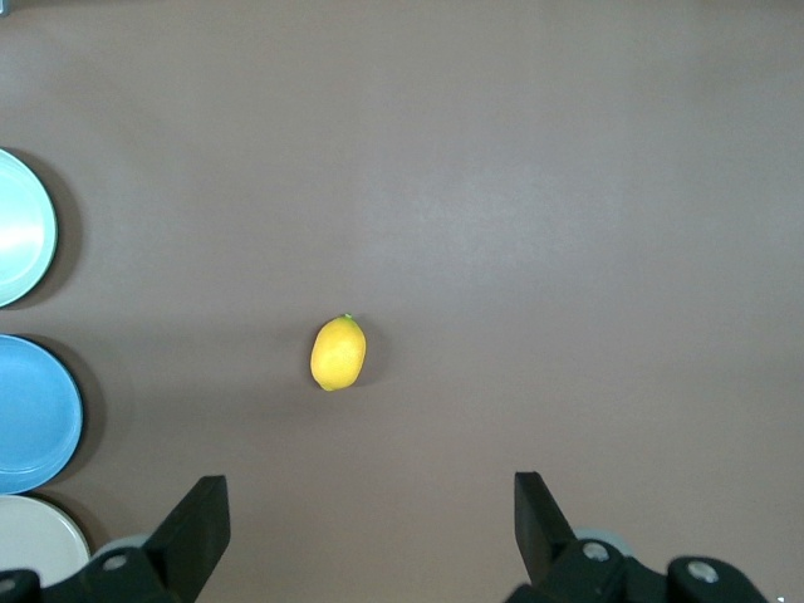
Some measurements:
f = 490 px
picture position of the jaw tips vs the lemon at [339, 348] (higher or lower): lower
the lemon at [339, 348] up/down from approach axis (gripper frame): 1.5 inches down
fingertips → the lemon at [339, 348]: 15.7 inches
